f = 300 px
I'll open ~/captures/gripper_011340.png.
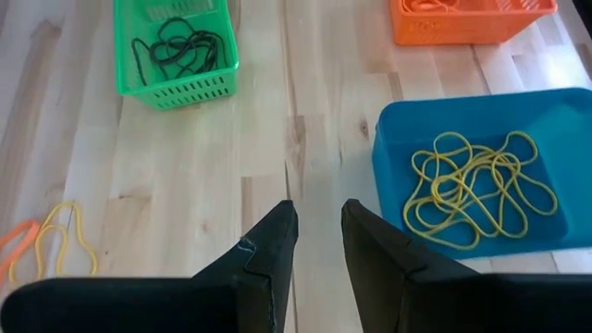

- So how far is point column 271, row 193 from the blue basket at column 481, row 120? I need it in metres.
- about 0.21 m
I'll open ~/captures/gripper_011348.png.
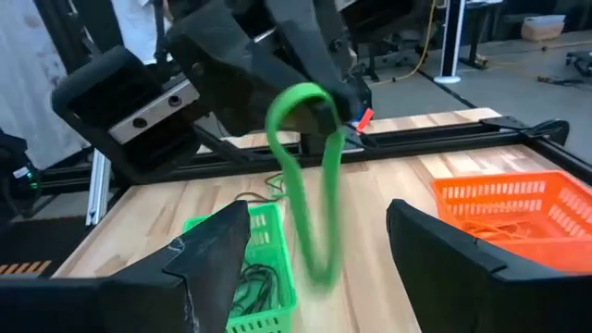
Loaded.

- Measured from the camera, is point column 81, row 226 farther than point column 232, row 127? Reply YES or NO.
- YES
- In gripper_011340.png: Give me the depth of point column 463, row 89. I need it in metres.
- about 0.33 m
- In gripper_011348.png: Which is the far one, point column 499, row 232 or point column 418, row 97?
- point column 418, row 97
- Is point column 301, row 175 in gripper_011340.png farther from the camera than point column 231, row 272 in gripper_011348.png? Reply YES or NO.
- YES
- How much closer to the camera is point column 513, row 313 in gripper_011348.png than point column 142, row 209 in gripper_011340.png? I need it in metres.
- 0.23 m
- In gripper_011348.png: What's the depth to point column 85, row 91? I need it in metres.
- about 0.13 m
